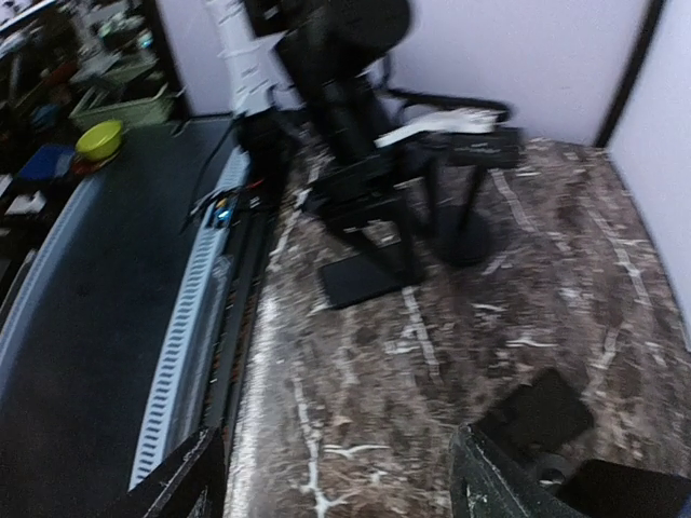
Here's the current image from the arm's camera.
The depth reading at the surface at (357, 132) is 25.1 cm.
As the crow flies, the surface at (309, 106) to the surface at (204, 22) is 57.5 cm.
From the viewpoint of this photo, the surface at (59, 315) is 49.7 cm away.
